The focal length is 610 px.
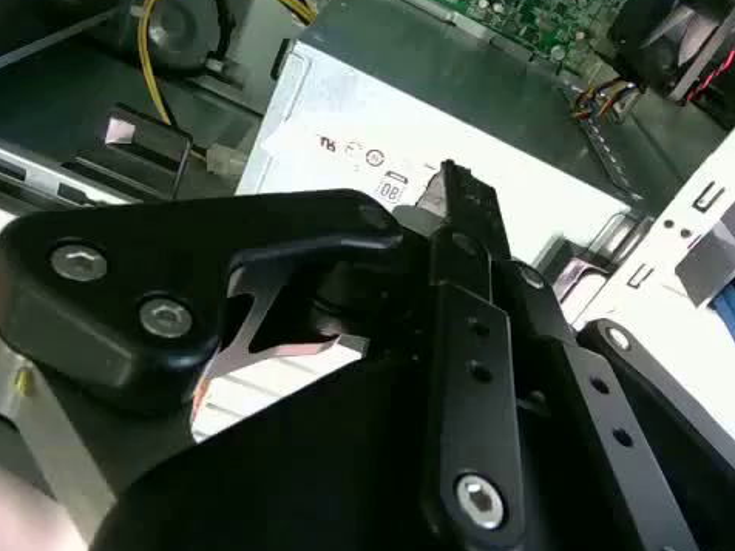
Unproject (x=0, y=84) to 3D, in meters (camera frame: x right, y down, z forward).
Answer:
(-0.165, -0.087, 0.282)

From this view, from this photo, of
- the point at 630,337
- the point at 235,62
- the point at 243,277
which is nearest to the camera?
the point at 243,277

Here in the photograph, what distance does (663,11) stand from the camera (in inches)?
9.03

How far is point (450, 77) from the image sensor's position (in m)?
0.243

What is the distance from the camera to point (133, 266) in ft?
0.276

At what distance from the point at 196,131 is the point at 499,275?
24.1cm

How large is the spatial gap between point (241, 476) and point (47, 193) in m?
0.200

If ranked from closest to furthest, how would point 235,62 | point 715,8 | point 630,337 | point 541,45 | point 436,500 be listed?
point 436,500, point 630,337, point 715,8, point 541,45, point 235,62

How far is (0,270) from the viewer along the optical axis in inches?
3.04

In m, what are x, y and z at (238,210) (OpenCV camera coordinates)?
(-0.021, -0.011, 0.103)

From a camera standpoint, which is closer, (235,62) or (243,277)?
(243,277)

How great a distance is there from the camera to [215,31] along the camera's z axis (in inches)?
13.63

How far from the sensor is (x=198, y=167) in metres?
0.290

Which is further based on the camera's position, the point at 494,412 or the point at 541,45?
the point at 541,45

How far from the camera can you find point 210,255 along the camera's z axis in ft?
0.300

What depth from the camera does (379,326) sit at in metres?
0.117

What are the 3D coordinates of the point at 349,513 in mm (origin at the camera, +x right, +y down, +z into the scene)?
(-2, 26, 69)

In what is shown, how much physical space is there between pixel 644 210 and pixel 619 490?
0.168 m

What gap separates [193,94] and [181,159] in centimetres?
14.6

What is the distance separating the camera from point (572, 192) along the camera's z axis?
0.217 meters

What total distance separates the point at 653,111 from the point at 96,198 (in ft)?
0.781

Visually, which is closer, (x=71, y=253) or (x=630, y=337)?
(x=71, y=253)

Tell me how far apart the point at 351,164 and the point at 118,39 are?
19.9 cm
